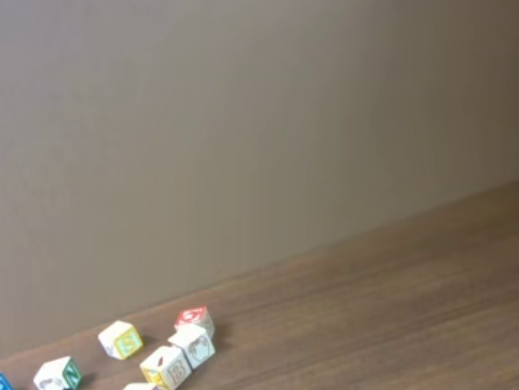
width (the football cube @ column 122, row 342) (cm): 3.9
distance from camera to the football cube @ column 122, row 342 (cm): 52.4
